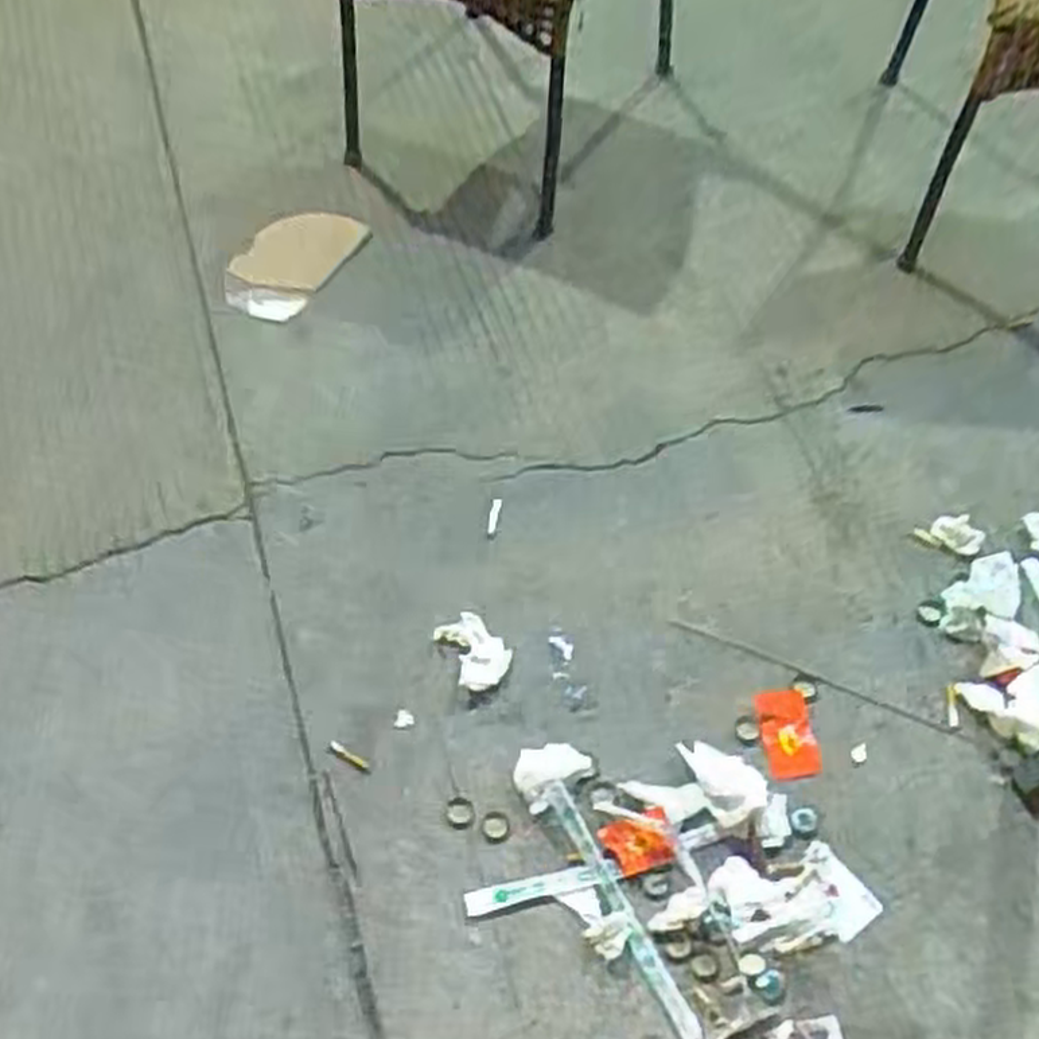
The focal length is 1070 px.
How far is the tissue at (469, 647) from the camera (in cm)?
119.4
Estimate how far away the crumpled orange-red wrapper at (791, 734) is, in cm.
115.0
